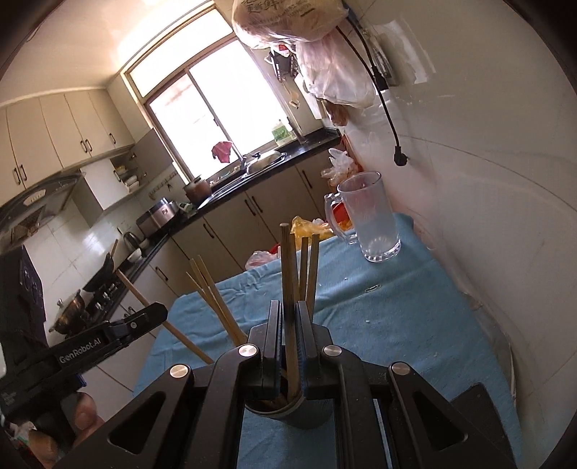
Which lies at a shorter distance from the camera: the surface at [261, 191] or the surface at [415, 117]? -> the surface at [415, 117]
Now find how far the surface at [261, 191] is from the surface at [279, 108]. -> 86 cm
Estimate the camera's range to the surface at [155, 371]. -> 42 cm
